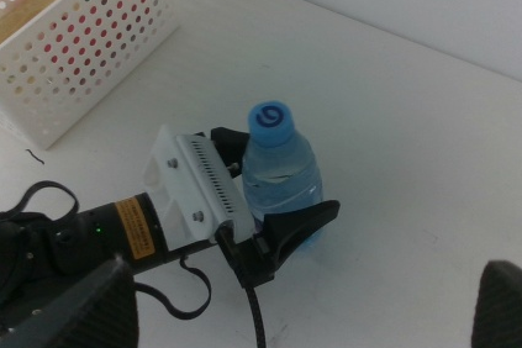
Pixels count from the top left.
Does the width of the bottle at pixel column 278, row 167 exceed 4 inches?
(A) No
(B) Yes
(A)
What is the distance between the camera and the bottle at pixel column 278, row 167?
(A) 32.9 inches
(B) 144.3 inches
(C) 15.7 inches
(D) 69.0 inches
(C)
